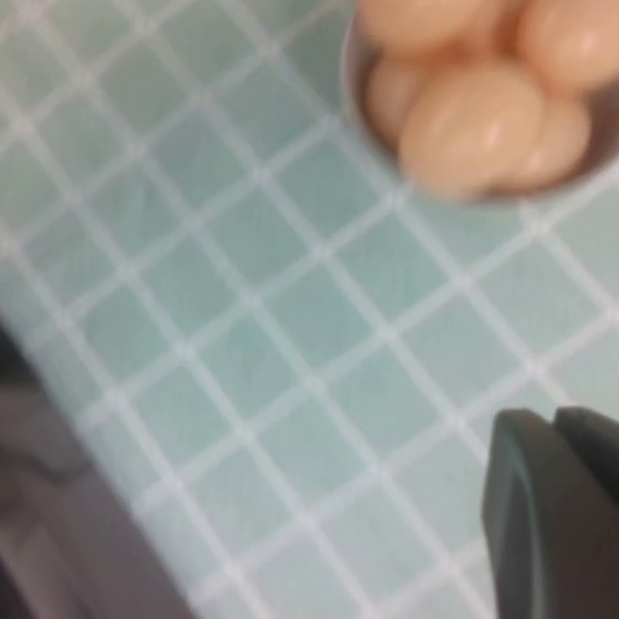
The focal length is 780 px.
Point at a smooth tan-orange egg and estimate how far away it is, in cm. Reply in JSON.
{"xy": [475, 121], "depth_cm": 27.0}
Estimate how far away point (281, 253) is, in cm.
35.3
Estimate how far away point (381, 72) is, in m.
0.32
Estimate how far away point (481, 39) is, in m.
0.30
